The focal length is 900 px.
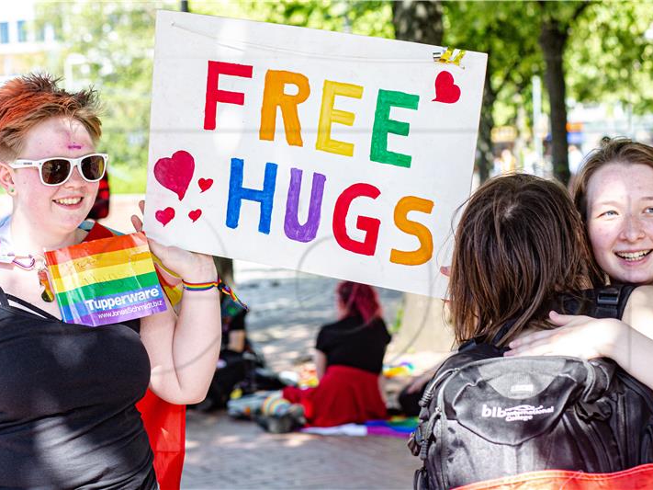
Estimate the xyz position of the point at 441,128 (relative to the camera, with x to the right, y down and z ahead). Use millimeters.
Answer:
(339, -344, 2664)

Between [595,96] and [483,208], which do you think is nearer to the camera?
[483,208]

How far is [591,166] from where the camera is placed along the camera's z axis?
7.54ft

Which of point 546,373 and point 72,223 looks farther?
point 72,223

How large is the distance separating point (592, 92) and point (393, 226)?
93.4 feet

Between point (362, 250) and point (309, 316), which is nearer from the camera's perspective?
point (362, 250)

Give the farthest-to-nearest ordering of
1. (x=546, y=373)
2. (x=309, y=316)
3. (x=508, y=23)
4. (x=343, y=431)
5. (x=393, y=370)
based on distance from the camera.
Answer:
(x=508, y=23), (x=309, y=316), (x=393, y=370), (x=343, y=431), (x=546, y=373)

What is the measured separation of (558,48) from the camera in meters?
12.5

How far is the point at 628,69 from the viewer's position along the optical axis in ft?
68.7

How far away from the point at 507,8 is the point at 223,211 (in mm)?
10095

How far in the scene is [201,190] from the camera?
8.90ft

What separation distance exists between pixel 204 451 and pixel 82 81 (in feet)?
74.1

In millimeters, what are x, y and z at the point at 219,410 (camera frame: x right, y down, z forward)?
(-899, 1395, 7637)

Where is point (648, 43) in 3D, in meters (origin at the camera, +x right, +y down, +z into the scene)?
(6.25, -3.90, 17.45)

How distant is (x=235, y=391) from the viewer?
25.6 ft

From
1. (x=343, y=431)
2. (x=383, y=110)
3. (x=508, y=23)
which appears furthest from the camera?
(x=508, y=23)

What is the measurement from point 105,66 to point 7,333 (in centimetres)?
3031

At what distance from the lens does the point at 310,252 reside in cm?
271

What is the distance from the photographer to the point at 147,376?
2.44 metres

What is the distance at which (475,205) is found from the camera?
6.75ft

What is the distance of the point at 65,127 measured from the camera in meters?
2.46

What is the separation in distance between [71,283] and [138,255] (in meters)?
0.22

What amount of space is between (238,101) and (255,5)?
1093cm
